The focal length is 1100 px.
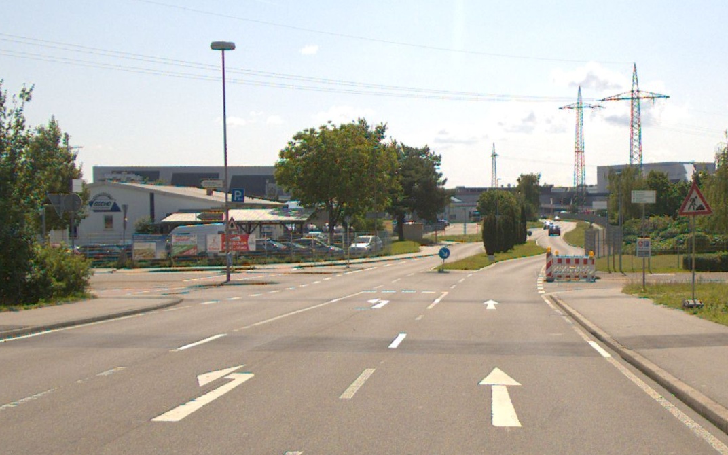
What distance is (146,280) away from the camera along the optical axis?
55586 mm

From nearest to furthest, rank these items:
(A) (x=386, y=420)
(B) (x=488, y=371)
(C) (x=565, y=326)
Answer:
(A) (x=386, y=420)
(B) (x=488, y=371)
(C) (x=565, y=326)

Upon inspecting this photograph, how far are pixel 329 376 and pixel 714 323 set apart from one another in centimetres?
982

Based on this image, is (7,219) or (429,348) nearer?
(429,348)

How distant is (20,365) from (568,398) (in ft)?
25.3

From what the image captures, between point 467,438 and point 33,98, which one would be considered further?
point 33,98

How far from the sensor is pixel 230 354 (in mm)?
16560

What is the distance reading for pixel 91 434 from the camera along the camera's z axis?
950 cm

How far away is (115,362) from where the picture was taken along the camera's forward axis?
1563 cm

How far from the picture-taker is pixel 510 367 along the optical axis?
48.4 feet

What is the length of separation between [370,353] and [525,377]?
3.63 metres

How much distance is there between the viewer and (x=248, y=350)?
56.9 ft

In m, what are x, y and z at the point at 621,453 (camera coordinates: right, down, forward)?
(1.98, 1.67, 8.29)

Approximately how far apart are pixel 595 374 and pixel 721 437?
187 inches

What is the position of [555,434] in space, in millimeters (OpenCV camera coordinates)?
(1649, 1703, 9298)

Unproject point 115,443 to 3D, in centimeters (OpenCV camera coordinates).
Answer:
(-198, 164, 899)

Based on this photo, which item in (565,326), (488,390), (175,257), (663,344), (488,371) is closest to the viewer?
(488,390)

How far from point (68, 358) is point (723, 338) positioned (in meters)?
10.0

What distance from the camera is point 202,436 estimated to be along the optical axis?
922 cm

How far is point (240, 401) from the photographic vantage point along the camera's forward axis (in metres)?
11.5

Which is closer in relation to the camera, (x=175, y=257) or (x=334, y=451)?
(x=334, y=451)

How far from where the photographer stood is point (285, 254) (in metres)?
75.0

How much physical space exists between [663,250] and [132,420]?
59.8 meters
